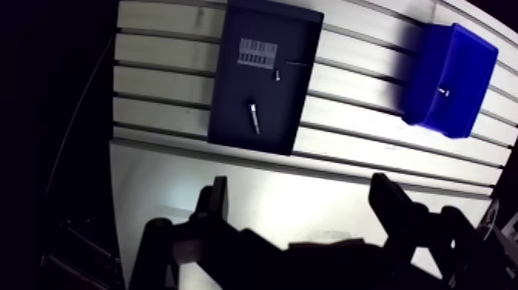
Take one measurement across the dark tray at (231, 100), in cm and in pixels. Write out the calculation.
True span ~ 12.7 cm
Edges: (217, 67), (308, 84)
Apparent span = sqrt((308 - 217)**2 + (84 - 67)**2) = 93 px
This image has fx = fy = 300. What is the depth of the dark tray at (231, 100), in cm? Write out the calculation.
Depth = focal length * true span / apparent span = 300 * 12.7 / 93 = 41.0 cm
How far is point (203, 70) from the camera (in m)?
0.410
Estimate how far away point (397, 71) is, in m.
0.404
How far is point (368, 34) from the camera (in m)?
0.382
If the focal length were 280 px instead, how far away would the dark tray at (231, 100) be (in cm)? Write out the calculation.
Depth = focal length * true span / apparent span = 280 * 12.7 / 93 = 38.2 cm
